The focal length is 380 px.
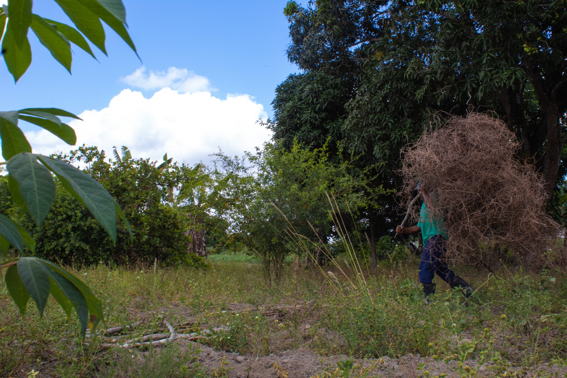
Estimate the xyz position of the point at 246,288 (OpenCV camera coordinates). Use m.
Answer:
(-0.63, 1.70, 6.50)

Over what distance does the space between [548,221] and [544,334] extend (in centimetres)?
198

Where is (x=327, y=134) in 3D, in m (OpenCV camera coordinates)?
(1.30, -1.62, 11.28)

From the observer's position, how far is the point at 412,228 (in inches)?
210

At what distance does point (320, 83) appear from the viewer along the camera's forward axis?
434 inches

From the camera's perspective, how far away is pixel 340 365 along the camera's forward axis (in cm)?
227

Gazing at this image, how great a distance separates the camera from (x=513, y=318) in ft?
11.9

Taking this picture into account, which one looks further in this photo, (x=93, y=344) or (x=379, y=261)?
(x=379, y=261)

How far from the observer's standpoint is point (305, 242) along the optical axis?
7.52 metres

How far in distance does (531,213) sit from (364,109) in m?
5.21

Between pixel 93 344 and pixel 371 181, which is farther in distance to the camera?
pixel 371 181

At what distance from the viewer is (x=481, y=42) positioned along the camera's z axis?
7.20 m

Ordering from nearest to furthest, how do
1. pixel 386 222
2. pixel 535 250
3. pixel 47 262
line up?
pixel 47 262 → pixel 535 250 → pixel 386 222

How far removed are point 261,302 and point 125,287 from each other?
2101 mm

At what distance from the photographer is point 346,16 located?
10.5 meters

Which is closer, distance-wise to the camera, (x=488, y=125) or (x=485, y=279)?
(x=488, y=125)

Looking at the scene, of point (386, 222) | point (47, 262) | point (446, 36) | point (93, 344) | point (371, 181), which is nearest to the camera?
point (47, 262)

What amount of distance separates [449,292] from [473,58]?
4.97 meters

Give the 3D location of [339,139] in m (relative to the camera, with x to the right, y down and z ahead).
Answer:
(1.64, -1.45, 11.17)

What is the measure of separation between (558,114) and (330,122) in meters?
5.35

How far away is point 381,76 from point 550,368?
23.3ft

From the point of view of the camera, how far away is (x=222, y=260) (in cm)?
1753

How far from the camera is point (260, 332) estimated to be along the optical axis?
11.4ft
